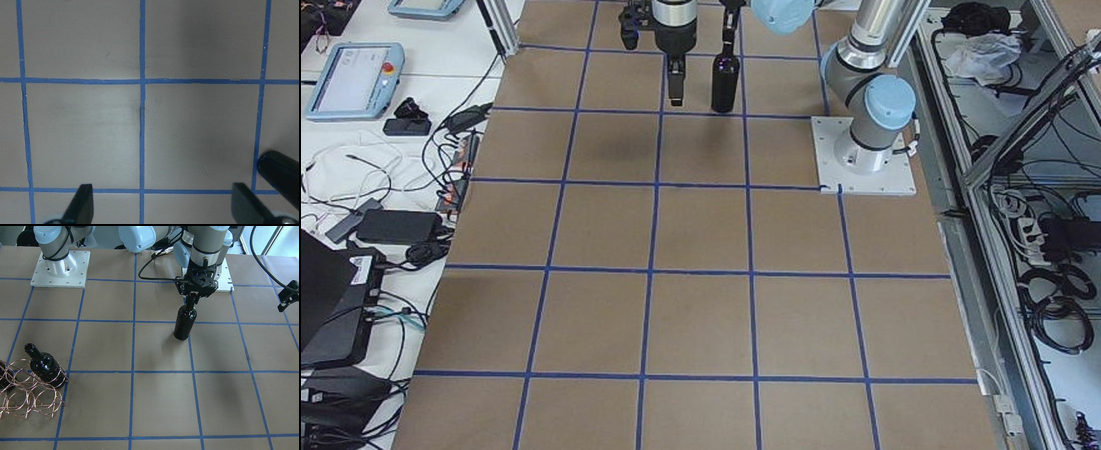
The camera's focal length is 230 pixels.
How far forward must the end effector still travel before its fingertips come level with the bottle located at (281, 173)? In cm, please. Number only.

24.1

How far must the arm move sideways so the gripper is aligned with the bottle located at (281, 173)? In cm, please.

23.8 to the right

